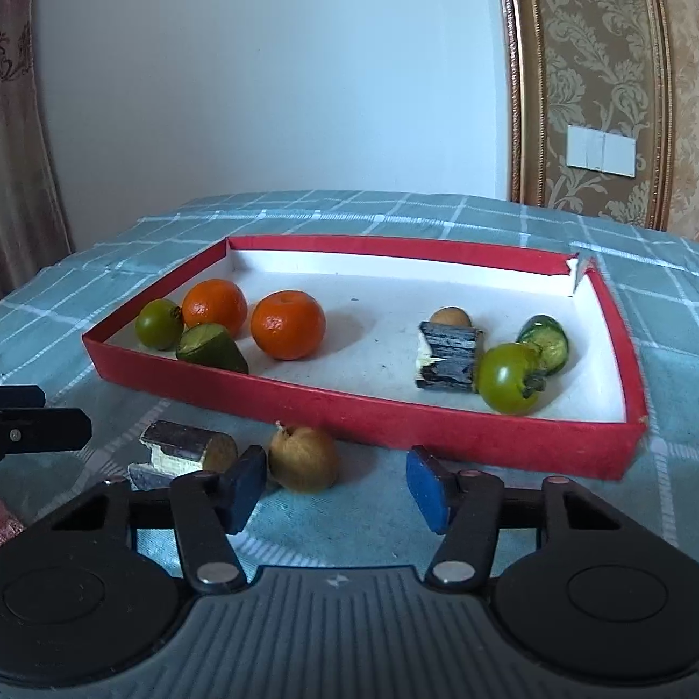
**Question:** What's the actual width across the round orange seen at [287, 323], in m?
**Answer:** 0.04m

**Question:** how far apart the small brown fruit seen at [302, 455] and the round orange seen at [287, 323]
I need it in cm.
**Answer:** 9cm

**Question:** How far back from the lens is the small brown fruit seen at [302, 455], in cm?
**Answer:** 15cm

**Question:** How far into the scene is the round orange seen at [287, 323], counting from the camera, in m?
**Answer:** 0.22m

